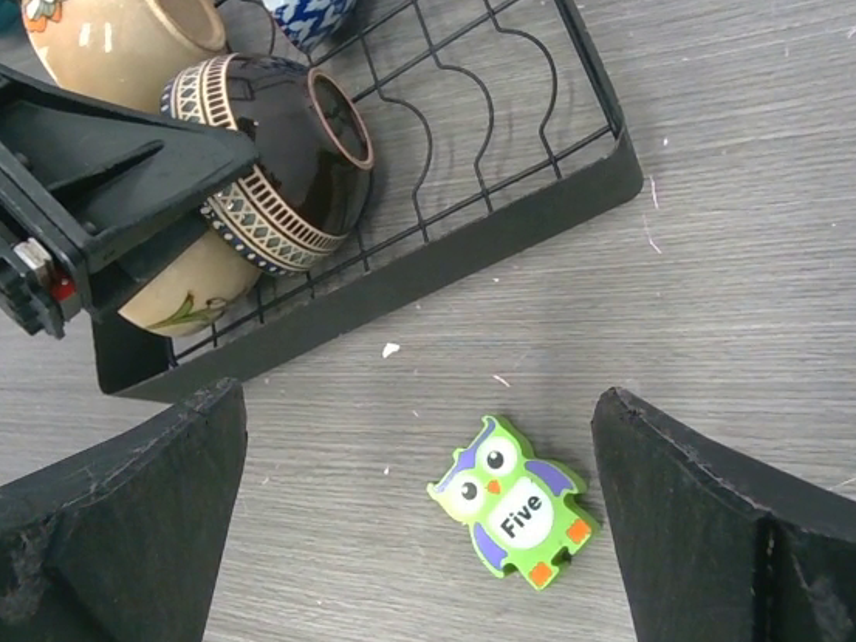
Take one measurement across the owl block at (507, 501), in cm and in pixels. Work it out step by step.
Actual size ~ 6.7 cm
Opposite edges: (454, 457), (572, 555)
Size in the image = sqrt((572 - 454)**2 + (555 - 457)**2) = 153 px
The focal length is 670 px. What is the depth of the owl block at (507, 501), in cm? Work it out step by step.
Distance from the camera = focal length * actual size / size in the image = 670 * 6.7 / 153 = 29.3 cm
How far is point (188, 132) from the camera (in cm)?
24.4
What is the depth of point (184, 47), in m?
0.365
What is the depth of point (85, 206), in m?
0.221
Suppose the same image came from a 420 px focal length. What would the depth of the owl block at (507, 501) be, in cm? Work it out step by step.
Distance from the camera = focal length * actual size / size in the image = 420 * 6.7 / 153 = 18.4 cm
